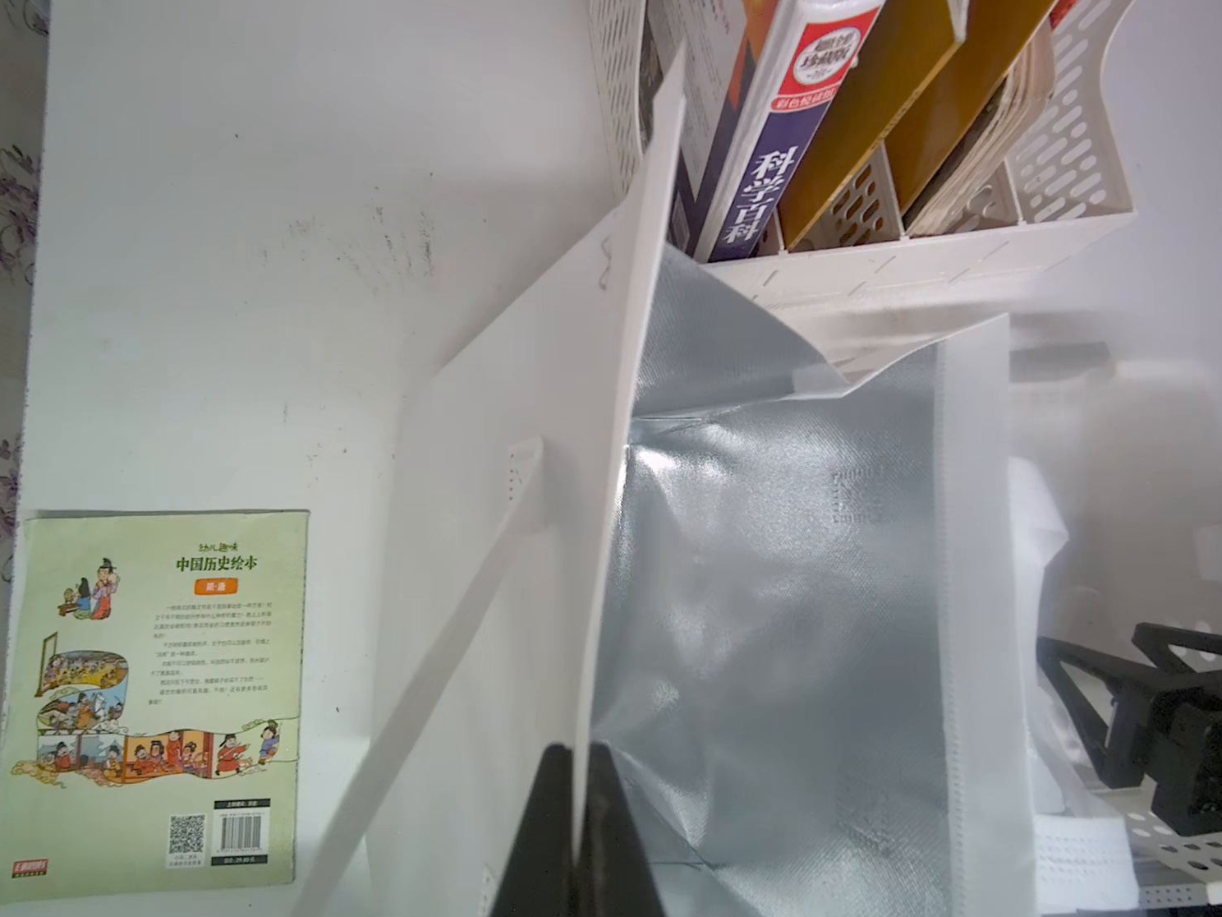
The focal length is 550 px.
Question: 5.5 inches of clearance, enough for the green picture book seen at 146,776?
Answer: No.

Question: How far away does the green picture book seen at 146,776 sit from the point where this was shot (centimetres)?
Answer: 36.9

